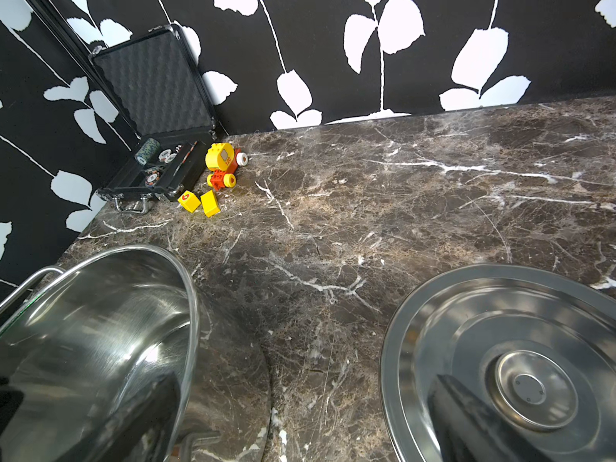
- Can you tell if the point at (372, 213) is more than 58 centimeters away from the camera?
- No.
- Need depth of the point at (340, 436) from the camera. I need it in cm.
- Roughly 26.2 centimeters.
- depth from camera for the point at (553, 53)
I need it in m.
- Roughly 0.425 meters.
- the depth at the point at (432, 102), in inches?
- Roughly 20.3 inches.
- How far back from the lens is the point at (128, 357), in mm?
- Roughly 328 millimeters.
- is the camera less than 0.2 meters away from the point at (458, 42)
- No.
